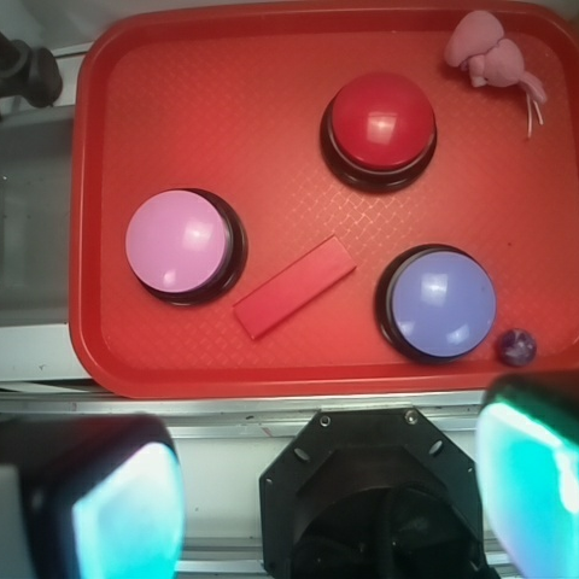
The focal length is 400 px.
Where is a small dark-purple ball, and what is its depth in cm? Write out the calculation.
Pixel: (518, 349)
Edges: (497, 348), (536, 348)
Size in the image = 536 - 497 = 39 px
True size ≈ 2.6 cm
Distance from the camera = focal length * true size / size in the image = 400 * 2.6 / 39 = 26.7 cm
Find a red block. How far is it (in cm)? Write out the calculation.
Pixel: (294, 286)
Edges: (241, 325), (345, 251)
Size in the image = sqrt((345 - 241)^2 + (325 - 251)^2) = 128 px
True size ≈ 9.3 cm
Distance from the camera = focal length * true size / size in the image = 400 * 9.3 / 128 = 29.1 cm
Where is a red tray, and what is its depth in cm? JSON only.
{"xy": [123, 145], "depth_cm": 31.1}
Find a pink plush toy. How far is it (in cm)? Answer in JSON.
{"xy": [491, 51], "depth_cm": 29.1}
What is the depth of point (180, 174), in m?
0.309
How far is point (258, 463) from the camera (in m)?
0.291
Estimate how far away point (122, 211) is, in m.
0.307
